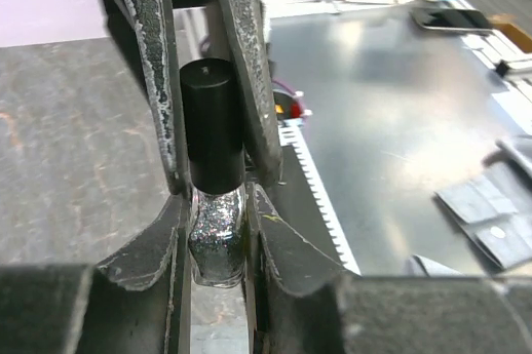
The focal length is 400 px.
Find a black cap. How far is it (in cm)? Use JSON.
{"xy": [207, 80], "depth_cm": 9.8}
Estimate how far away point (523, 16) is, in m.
2.285
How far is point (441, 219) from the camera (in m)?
0.497
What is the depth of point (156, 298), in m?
0.073
